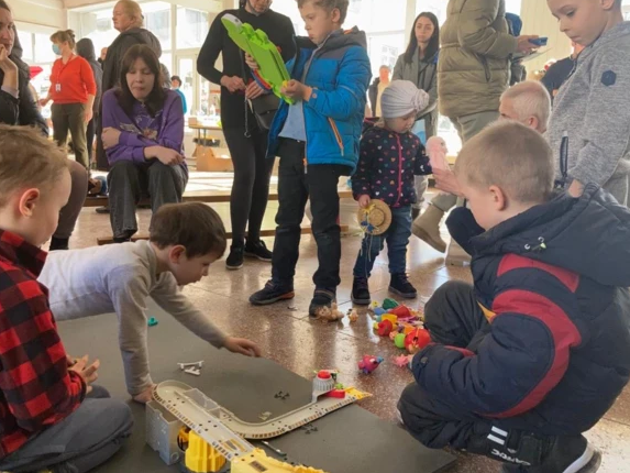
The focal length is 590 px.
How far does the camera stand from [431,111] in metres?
4.30

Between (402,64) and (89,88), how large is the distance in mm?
3405

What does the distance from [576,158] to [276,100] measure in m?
1.46

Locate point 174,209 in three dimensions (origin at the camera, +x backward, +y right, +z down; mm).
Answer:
(-1678, -402, -77)

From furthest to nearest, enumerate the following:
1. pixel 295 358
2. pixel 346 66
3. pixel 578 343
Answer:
pixel 346 66 > pixel 295 358 > pixel 578 343

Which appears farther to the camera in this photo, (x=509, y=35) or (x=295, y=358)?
(x=509, y=35)

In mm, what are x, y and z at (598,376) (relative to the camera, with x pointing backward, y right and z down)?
(-1242, 594, 293)

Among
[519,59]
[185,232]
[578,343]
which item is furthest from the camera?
[519,59]

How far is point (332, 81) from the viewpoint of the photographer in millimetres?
2438

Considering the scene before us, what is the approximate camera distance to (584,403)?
1.26 meters

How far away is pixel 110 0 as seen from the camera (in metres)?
13.1

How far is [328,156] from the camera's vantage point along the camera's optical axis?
7.88 ft

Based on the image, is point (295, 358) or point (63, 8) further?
point (63, 8)

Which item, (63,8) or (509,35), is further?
(63,8)

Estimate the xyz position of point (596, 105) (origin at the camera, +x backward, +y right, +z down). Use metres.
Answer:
(-1.80, 0.86, -0.40)

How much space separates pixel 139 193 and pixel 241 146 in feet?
1.88

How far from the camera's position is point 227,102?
3.07m

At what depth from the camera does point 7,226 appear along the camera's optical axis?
3.71 feet

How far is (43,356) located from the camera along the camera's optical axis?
111cm

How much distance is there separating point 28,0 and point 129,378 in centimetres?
1471

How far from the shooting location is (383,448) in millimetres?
1477

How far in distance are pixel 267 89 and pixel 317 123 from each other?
463 millimetres

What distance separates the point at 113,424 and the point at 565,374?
1024 mm
